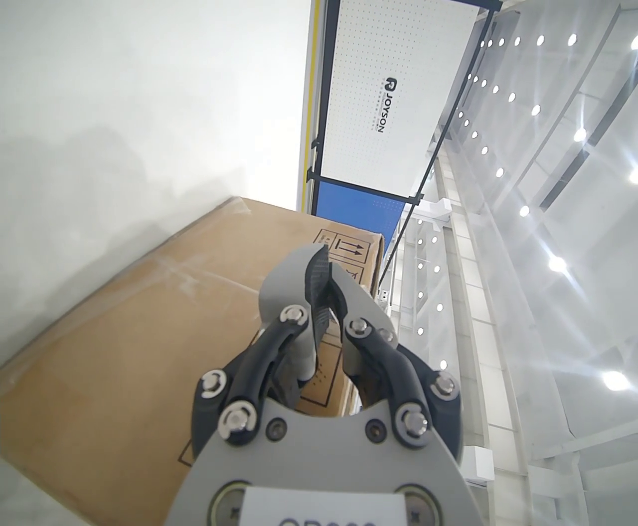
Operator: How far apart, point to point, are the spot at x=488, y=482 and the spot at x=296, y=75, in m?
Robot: 8.66 m
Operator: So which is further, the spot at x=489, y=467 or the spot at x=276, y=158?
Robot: The spot at x=489, y=467
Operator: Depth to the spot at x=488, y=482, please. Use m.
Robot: 5.29 m
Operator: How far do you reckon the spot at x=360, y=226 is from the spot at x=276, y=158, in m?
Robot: 1.43 m
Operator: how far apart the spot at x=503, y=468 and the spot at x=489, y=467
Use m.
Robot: 0.69 m
